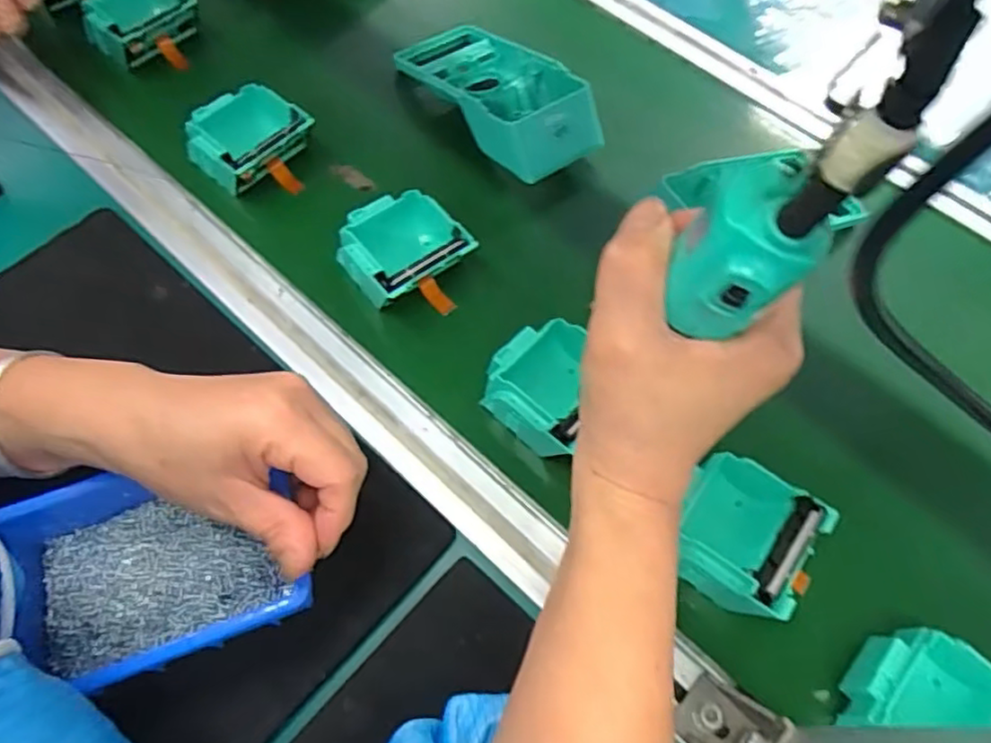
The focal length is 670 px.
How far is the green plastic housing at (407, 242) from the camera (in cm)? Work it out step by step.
Opposite edges: (347, 274), (445, 210)
True size ≈ 8.2 cm
Size in pixels = √((445 − 347)² + (274 − 210)²) = 117 px
Depth = focal length × true size / size in pixels = 670 × 8.2 / 117 = 47.0 cm
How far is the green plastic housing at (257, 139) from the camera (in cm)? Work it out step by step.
Opposite edges: (203, 172), (296, 104)
True size ≈ 8.7 cm
Size in pixels = √((296 − 203)² + (172 − 104)²) = 115 px
Depth = focal length × true size / size in pixels = 670 × 8.7 / 115 = 50.7 cm
